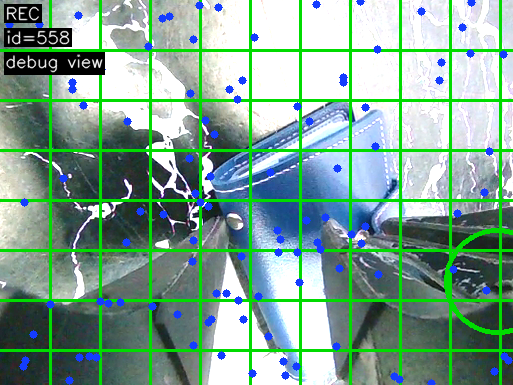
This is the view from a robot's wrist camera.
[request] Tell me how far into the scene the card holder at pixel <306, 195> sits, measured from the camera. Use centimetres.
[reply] 14.7 centimetres
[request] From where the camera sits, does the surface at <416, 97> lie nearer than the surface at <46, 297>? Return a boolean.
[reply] false
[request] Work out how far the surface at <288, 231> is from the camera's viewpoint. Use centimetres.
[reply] 14.9 centimetres
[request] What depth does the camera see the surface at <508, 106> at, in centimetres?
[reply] 22.5 centimetres
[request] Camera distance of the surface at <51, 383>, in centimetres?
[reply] 4.4 centimetres
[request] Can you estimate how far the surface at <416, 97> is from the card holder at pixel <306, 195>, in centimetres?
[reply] 8.6 centimetres
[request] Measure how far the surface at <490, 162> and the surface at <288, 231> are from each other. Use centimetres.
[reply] 15.9 centimetres
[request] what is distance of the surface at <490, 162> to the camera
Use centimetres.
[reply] 23.1 centimetres
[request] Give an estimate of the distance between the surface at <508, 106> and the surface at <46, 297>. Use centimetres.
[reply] 25.5 centimetres
